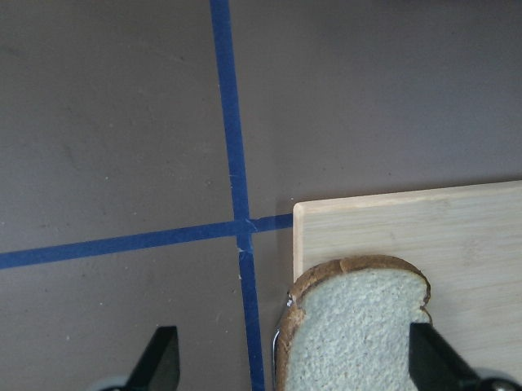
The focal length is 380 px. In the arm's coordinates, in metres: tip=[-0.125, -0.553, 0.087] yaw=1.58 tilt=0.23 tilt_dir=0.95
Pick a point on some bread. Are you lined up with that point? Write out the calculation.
Bread: at (343, 341)
Going straight down, the gripper lands at: (254, 250)
Offset right in the picture: about 0.053 m
Offset up in the picture: about -0.058 m
Picture right, in the arm's axes = (cos(yaw), sin(yaw)) = (cos(1.58), sin(1.58)) = (-0.009, 1.000)
Picture up, in the arm's axes = (-sin(yaw), cos(yaw)) = (-1.000, -0.009)
Move = offset right * picture right + offset up * picture up = 0.053 * (-0.009, 1.000) + (-0.058) * (-1.000, -0.009) = (0.058, 0.054) m
Target = tip + move = (-0.125, -0.553) + (0.058, 0.054) = (-0.067, -0.499) m
Distance to move = sqrt(0.058^2 + 0.054^2) = 0.079 m
Lined up (within 0.02 m)? 0.079 >= 0.02, so no
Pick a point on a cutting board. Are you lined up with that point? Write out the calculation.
Cutting board: at (459, 234)
Going straight down, the gripper lands at: (254, 250)
Offset right in the picture: about 0.137 m
Offset up in the picture: about 0.006 m
Picture right, in the arm's axes = (cos(yaw), sin(yaw)) = (cos(1.58), sin(1.58)) = (-0.009, 1.000)
Picture up, in the arm's axes = (-sin(yaw), cos(yaw)) = (-1.000, -0.009)
Move = offset right * picture right + offset up * picture up = 0.137 * (-0.009, 1.000) + 0.006 * (-1.000, -0.009) = (-0.007, 0.137) m
Target = tip + move = (-0.125, -0.553) + (-0.007, 0.137) = (-0.132, -0.416) m
Distance to move = sqrt((-0.007)^2 + 0.137^2) = 0.137 m
Lined up (within 0.02 m)? 0.137 >= 0.02, so no
